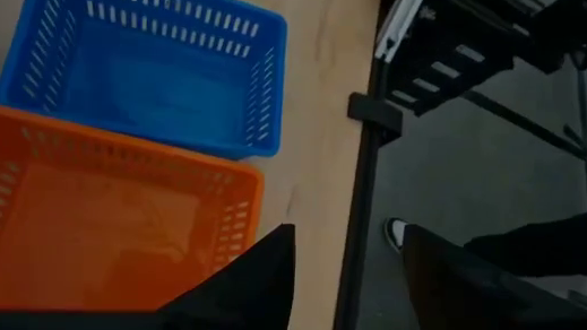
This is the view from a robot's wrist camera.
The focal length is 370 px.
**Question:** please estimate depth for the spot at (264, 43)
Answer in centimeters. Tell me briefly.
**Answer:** Roughly 29.4 centimeters.

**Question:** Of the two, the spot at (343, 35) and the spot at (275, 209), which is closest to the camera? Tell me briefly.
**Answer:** The spot at (275, 209), by the look of it.

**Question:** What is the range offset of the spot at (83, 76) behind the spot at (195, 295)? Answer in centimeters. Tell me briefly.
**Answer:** The spot at (83, 76) is farther by 20.7 centimeters.

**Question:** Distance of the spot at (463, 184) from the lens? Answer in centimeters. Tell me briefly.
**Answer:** Estimated at 149.3 centimeters.

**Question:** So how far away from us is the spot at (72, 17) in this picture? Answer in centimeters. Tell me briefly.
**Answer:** Looks like 26.1 centimeters.

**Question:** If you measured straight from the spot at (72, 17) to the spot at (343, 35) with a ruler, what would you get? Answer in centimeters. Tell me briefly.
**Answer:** approx 23.2 centimeters

